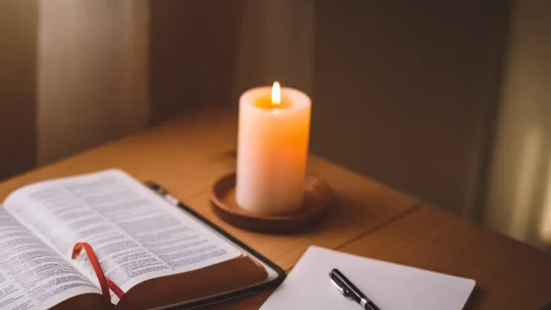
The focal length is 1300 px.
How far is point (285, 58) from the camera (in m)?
1.516
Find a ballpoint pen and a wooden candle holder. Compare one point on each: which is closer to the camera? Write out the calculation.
Ballpoint pen: at (367, 305), depth ~ 103.4 cm
Wooden candle holder: at (266, 222), depth ~ 115.7 cm
Compare the depths: 103.4 < 115.7
Answer: ballpoint pen
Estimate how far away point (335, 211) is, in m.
1.198
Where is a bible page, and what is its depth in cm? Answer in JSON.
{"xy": [118, 228], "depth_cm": 111.2}
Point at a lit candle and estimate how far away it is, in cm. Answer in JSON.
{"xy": [271, 150], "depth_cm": 114.4}
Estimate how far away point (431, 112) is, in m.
1.445
